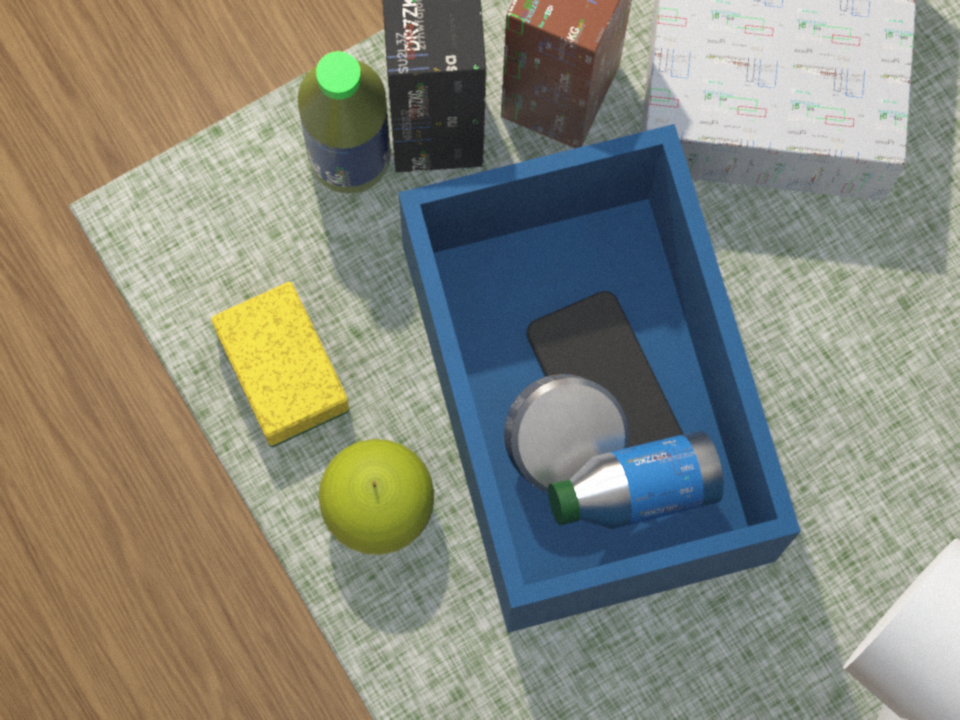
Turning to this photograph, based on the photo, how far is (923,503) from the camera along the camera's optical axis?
157.2 cm

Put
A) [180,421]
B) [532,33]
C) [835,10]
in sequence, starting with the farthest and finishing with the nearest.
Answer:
1. [180,421]
2. [835,10]
3. [532,33]

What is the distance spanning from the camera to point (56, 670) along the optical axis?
2256mm

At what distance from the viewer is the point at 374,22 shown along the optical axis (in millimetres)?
2449

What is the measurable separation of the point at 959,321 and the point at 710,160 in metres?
0.222

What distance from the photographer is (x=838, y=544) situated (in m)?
1.563

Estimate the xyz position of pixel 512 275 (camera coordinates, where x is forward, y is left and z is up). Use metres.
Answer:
(1.610, -0.024, 0.063)

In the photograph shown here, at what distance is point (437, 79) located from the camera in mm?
1462

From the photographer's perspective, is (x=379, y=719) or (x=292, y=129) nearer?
(x=379, y=719)

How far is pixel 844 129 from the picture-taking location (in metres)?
1.561

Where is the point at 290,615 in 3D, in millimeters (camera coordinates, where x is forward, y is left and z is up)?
(2274, 199, -268)

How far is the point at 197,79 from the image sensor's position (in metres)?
2.429

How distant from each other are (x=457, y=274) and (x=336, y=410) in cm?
14.1

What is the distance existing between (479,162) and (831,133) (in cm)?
26.2

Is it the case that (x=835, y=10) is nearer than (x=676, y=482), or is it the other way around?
(x=676, y=482)

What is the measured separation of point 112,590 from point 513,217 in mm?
879

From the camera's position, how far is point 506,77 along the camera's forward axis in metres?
1.566
